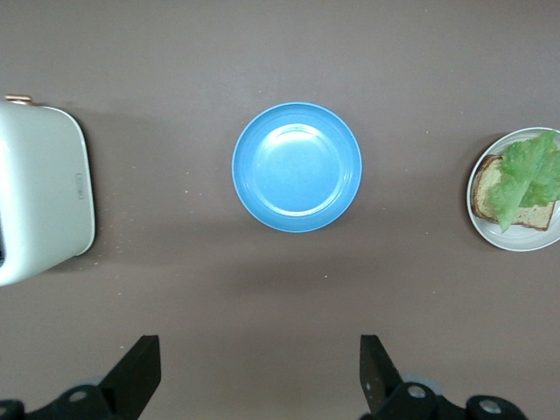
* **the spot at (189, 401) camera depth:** 62.1 cm
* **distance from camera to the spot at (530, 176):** 50.0 cm
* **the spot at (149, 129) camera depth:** 52.9 cm
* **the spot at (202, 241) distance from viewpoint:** 56.4 cm
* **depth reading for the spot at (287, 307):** 58.9 cm
